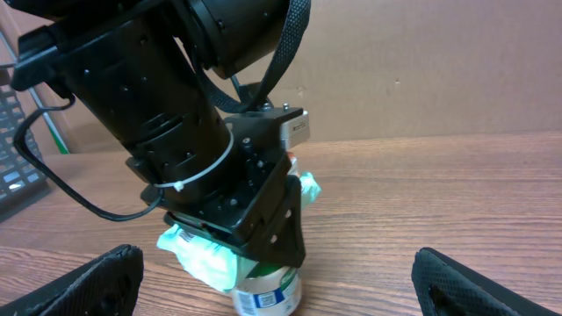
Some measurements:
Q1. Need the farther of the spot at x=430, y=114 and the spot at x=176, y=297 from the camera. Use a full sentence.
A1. Between the spot at x=430, y=114 and the spot at x=176, y=297, the one lying at greater depth is the spot at x=430, y=114.

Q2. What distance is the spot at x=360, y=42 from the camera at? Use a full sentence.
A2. The distance between the lens and the spot at x=360, y=42 is 20.8 inches.

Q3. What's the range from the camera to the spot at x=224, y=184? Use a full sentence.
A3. The spot at x=224, y=184 sits 6.8 inches from the camera.

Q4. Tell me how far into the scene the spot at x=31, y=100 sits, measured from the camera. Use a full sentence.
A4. The spot at x=31, y=100 is at a depth of 36.1 inches.

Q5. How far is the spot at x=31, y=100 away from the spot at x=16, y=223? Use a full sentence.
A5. The 3D distance between the spot at x=31, y=100 and the spot at x=16, y=223 comes to 22.4 inches.

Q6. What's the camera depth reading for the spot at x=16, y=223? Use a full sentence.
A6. The distance from the camera to the spot at x=16, y=223 is 21.4 inches.

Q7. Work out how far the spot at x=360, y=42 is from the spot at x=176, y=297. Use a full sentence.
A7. The distance of the spot at x=360, y=42 from the spot at x=176, y=297 is about 19.8 inches.

